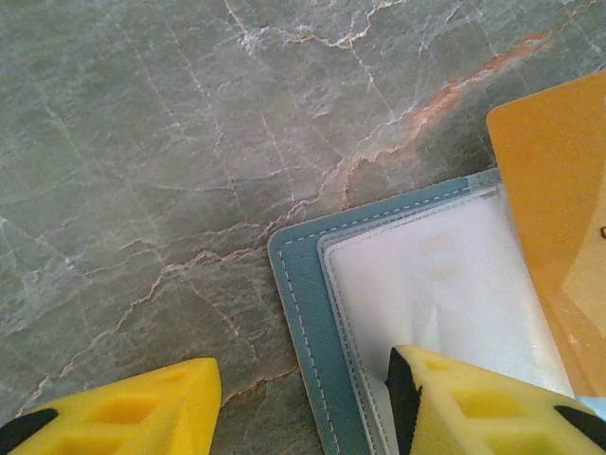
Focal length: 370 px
Input: I want to know how far the spot at (450, 288) is from the camera. (Unit: cm)
Output: It's about 10.3 cm away.
Input: I want to know how far the spot at (62, 109) is from the camera. (Unit: cm)
Output: It's about 8.8 cm away.
Input: I want to know how far the spot at (136, 342) is from the camera. (Unit: cm)
Output: It's about 9.2 cm away.
Input: I want to know how far the spot at (541, 359) is from the camera. (Unit: cm)
Output: It's about 10.7 cm away.
Input: I want to know how far the spot at (511, 248) is from the camera. (Unit: cm)
Output: It's about 10.6 cm away.
Input: I want to know how far the spot at (461, 25) is from the camera. (Unit: cm)
Output: It's about 10.7 cm away.
Input: distance the spot at (136, 342) and the spot at (511, 248)
(Unit: cm)
Output: I'd say 10.5 cm.
